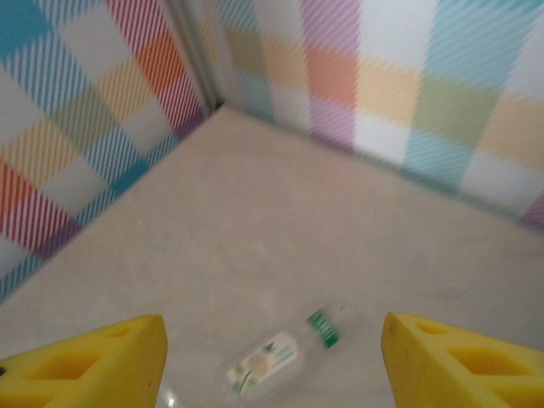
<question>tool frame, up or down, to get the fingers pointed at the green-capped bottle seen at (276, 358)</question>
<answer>down</answer>
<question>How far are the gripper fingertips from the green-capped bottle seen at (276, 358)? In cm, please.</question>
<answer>28.0 cm</answer>
